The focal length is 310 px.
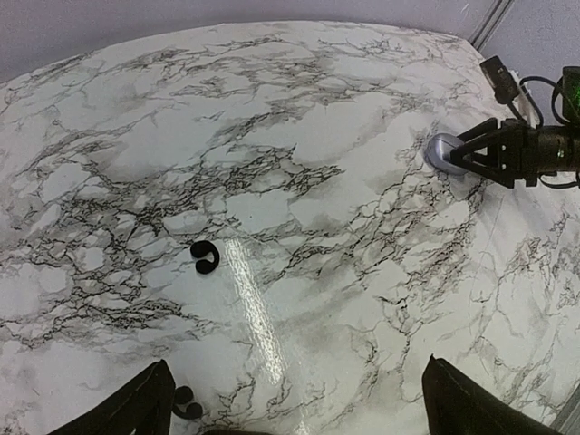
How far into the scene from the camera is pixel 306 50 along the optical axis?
0.41 m

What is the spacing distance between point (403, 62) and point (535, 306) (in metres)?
0.42

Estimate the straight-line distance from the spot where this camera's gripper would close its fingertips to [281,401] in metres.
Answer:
0.14

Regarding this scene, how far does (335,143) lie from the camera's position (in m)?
0.33

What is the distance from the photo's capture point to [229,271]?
24.4cm

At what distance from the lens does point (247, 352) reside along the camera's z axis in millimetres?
218

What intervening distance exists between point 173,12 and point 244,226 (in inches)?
14.70

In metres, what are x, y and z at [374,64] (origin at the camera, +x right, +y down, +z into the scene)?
(0.124, -0.248, 0.424)

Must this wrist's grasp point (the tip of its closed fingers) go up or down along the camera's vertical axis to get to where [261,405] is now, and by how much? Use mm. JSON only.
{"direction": "down", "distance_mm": 83}

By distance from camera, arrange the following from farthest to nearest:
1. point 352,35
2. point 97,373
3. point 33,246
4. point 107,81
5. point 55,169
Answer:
point 352,35
point 107,81
point 55,169
point 33,246
point 97,373

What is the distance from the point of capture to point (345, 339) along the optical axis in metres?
0.24

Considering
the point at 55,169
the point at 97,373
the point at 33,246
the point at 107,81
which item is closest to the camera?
the point at 97,373

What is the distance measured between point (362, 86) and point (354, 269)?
0.867 feet

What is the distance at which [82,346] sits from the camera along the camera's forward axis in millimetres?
190

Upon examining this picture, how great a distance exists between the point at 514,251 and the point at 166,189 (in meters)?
0.40

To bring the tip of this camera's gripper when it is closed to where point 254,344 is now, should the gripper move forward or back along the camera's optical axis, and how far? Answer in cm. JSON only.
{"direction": "forward", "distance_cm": 12.9}

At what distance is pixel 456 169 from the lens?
335 millimetres

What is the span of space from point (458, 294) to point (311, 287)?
0.504ft

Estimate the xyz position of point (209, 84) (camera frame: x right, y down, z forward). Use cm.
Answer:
(-10.4, -16.9, 33.6)

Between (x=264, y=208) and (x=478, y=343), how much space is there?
0.25 meters

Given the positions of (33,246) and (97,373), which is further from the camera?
(33,246)

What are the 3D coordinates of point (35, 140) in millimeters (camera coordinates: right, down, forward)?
(-302, -97, 258)

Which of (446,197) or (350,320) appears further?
(446,197)

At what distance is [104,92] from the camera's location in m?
0.30

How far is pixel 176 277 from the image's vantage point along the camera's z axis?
0.762 feet

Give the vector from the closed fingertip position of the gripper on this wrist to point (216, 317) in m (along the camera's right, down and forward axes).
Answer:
(-0.063, 0.020, 0.132)

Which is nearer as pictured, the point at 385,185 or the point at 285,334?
the point at 285,334
